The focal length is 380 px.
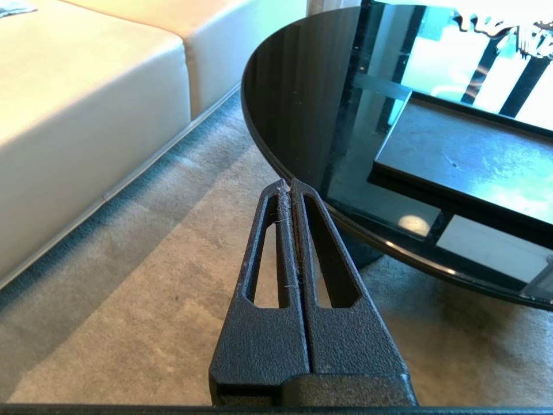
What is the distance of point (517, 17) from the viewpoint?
3.444 ft

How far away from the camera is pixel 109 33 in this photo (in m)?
0.910

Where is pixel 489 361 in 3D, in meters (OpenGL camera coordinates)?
(0.465, -0.337, -0.835)

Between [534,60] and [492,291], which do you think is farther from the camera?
[534,60]

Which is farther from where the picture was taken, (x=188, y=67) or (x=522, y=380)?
(x=188, y=67)

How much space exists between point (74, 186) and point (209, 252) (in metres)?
0.366

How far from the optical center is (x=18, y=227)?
0.715 metres

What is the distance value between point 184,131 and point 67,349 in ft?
2.207

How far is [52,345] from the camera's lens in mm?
784

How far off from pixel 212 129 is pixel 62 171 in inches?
26.48

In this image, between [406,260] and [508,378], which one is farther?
[508,378]

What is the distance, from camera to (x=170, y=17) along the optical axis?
1020 millimetres

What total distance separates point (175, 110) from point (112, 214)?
351mm

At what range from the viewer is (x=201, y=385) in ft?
2.428

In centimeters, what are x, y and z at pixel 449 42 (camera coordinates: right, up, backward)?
(41.3, 39.5, -92.7)

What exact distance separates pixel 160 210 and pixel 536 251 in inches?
35.41

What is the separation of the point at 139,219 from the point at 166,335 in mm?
373

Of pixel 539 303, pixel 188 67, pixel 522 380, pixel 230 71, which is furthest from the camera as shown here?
pixel 230 71

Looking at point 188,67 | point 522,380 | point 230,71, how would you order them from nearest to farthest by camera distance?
point 522,380 < point 188,67 < point 230,71

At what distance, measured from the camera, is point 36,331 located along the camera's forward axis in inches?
31.64

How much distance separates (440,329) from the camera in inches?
34.57

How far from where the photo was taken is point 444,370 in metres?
0.812

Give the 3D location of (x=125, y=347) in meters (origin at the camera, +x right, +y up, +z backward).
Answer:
(-0.330, -0.306, -0.795)
